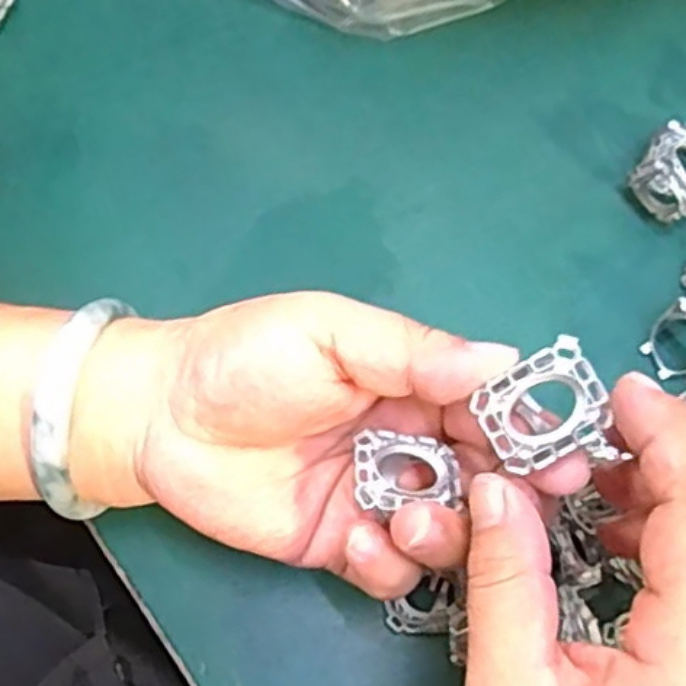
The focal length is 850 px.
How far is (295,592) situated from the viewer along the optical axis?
0.930 feet

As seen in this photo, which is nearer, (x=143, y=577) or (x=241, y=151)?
(x=143, y=577)

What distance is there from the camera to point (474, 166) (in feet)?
1.129

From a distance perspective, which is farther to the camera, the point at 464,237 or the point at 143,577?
the point at 464,237

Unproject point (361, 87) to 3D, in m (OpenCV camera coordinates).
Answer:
(0.007, -0.102, 0.356)

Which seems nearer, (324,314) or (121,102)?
(324,314)

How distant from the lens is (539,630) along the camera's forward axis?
198 mm

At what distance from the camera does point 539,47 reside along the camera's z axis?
1.201 feet

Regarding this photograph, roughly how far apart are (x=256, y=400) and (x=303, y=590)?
0.094 m

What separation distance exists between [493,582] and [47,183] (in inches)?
9.23

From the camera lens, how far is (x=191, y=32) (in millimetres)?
363

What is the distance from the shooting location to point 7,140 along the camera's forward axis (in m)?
0.339

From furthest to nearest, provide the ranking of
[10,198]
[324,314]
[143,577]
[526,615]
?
[10,198] > [143,577] > [324,314] > [526,615]

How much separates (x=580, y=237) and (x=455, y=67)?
0.087 metres

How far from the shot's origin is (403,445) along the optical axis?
0.239 metres

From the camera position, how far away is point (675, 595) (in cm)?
17.9

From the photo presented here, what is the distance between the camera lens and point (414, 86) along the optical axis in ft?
1.168

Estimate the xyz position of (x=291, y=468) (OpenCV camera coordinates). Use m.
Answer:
(-0.015, 0.037, 0.242)

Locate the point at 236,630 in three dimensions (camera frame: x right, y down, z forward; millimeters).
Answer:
(-36, 97, 277)

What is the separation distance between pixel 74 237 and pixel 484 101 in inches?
6.75

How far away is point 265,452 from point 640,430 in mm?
100

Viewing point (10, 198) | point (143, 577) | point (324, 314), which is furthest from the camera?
point (10, 198)

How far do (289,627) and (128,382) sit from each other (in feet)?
0.340
